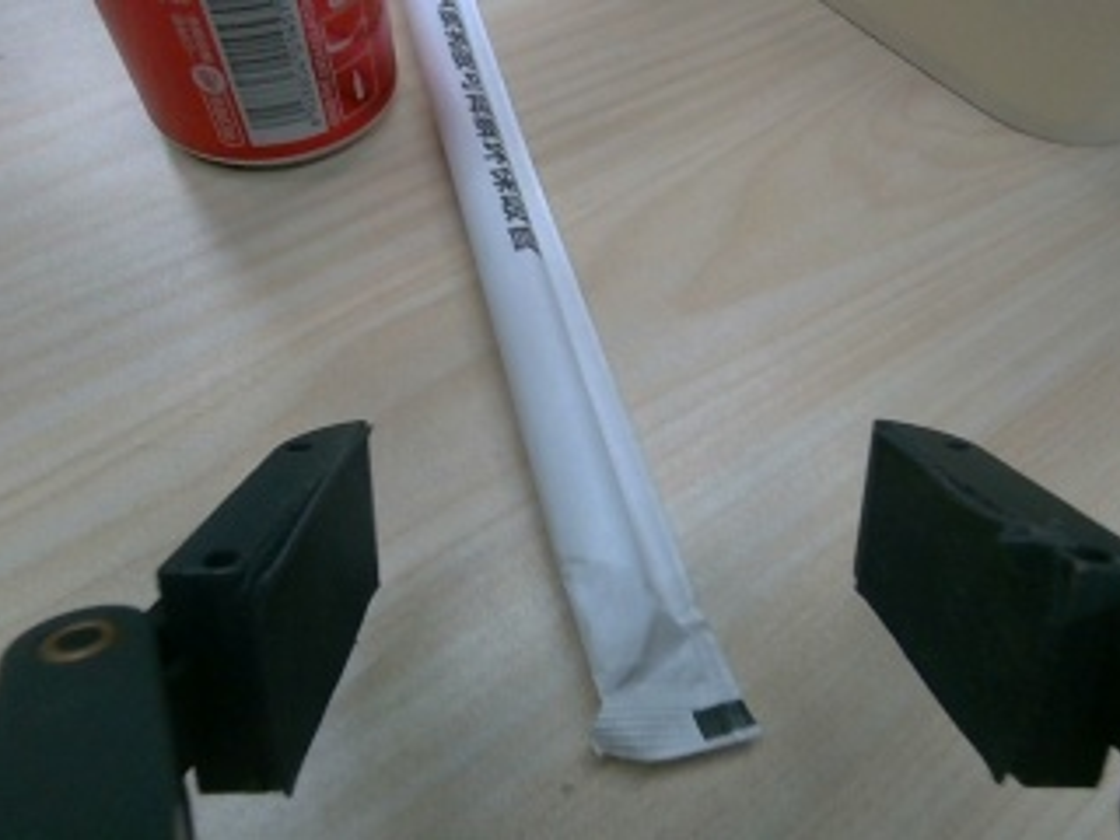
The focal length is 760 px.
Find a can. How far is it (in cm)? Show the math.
Pixel: (260, 75)
Opposite edges: (134, 82), (393, 82)
Size in the image = 393 − 134 = 259 px
True size ≈ 5.2 cm
Distance from the camera = focal length × true size ÷ size in the image = 760 × 5.2 ÷ 259 = 15.3 cm
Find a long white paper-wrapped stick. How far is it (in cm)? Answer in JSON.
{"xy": [673, 712], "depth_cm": 10.9}
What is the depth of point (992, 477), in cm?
8.0
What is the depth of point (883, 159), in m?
0.18
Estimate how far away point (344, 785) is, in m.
0.10
